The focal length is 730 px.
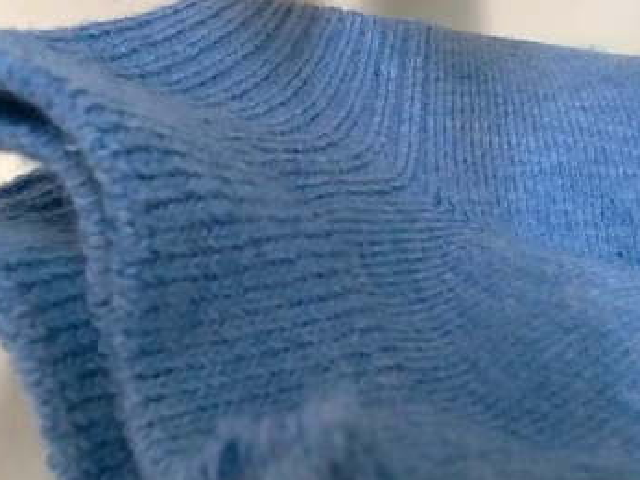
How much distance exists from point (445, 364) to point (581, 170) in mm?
43

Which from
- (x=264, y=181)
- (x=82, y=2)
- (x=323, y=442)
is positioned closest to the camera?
(x=323, y=442)

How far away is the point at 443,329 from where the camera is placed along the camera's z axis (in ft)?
0.297

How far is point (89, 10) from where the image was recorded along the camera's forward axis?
0.159 m

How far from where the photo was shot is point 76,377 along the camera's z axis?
0.247 feet

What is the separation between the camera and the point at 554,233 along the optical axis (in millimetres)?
103

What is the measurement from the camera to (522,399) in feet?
0.275

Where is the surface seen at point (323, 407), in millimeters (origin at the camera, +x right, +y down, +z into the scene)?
(0, 17, 75)

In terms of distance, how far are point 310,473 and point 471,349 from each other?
0.095ft

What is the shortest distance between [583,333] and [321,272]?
3.3 centimetres

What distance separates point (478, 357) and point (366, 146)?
0.036 metres

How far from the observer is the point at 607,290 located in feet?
0.307

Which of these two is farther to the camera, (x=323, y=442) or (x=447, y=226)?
(x=447, y=226)

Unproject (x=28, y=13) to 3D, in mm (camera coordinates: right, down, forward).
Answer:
(-62, -48, 159)

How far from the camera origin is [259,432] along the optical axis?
0.241 ft

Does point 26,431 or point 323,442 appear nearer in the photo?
point 323,442

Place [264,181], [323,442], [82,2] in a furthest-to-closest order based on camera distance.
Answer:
[82,2], [264,181], [323,442]

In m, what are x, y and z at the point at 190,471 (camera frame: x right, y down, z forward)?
(-0.013, 0.023, 0.071)

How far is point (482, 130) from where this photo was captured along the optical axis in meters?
0.112

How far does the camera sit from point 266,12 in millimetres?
115

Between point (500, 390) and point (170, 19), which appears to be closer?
point (500, 390)
